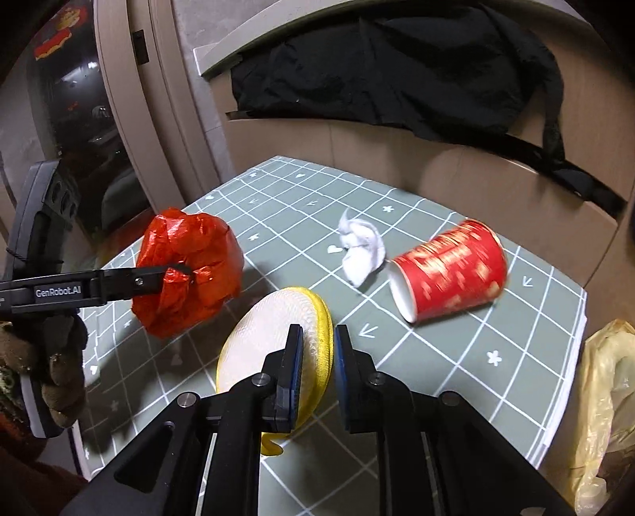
How far is point (498,236) from where the picture was taken (cm)? Answer: Roughly 22.4 centimeters.
Quick one: depth of point (281,367) (cm)? Answer: Around 8.5 centimeters.
Estimate depth: point (116,320). (in cm) Answer: It's 23.3 centimeters away.
